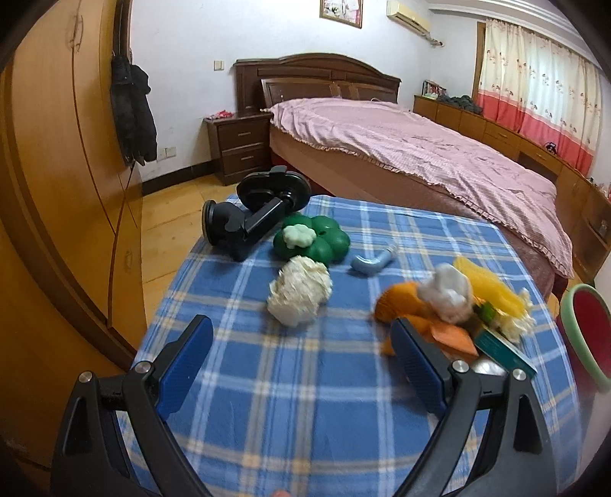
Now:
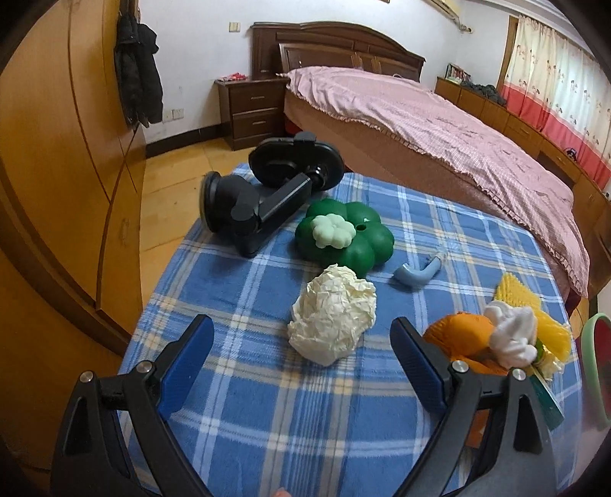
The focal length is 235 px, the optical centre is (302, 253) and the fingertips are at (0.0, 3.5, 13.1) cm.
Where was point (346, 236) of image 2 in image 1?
[308, 238]
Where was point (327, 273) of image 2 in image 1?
[291, 260]
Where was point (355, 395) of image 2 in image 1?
[322, 351]
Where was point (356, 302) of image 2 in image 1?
[311, 276]
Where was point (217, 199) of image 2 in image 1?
[214, 220]
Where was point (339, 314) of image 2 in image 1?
[299, 284]
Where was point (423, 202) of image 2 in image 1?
[382, 211]
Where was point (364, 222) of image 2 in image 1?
[325, 229]
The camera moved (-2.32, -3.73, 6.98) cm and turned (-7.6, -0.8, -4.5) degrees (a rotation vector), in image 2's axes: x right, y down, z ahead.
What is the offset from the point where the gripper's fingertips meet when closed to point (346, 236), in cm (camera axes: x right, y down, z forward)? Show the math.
Match in image 1: (308, 238)
Lens distortion: small
Corrected for the turn = (308, 238) rotated by (7.6, 0.8, 4.5) degrees = (314, 207)
Disparity in x = 314 - 346 = -32 px
Pixels from centre = 314 - 302 = 12 px
Depth = (focal length * move right - pixels from centre * move ahead) / disparity = (235 * (-2.32) - 12 * 6.98) / (-32) = (-545.2 - 83.76) / (-32) = -628.96 / (-32) = 19.7 cm
Right of the camera = (x - centre x) * depth / focal length = (346 - 302) * 19.7 / 235 = 3.7 cm
Down from the camera = (y - centre y) * depth / focal length = (236 - 253) * 19.7 / 235 = -1.4 cm
From the fingertips = (right, down, depth) - fingertips = (3.7, -1.4, 19.7) - (0.0, 3.5, 13.1) = (3.7, -4.9, 6.6) cm
Between the fingers? no
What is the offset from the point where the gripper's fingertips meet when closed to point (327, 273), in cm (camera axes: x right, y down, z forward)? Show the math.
Match in image 1: (291, 260)
Lens distortion: small
Corrected for the turn = (291, 260) rotated by (7.6, 0.8, 4.5) degrees = (295, 228)
Disparity in y = 228 - 273 = -45 px
Pixels from centre = 228 - 253 = -25 px
Depth = (focal length * move down - pixels from centre * move ahead) / disparity = (235 * (-3.73) - (-25) * 6.98) / (-45) = (-876.55 - (-174.5)) / (-45) = -702.05 / (-45) = 15.6 cm
Right of the camera = (x - centre x) * depth / focal length = (327 - 302) * 15.6 / 235 = 1.7 cm
Down from the camera = (y - centre y) * depth / focal length = (273 - 253) * 15.6 / 235 = 1.3 cm
From the fingertips = (right, down, depth) - fingertips = (1.7, 1.3, 15.6) - (0.0, 3.5, 13.1) = (1.7, -2.2, 2.5) cm
Between the fingers? no
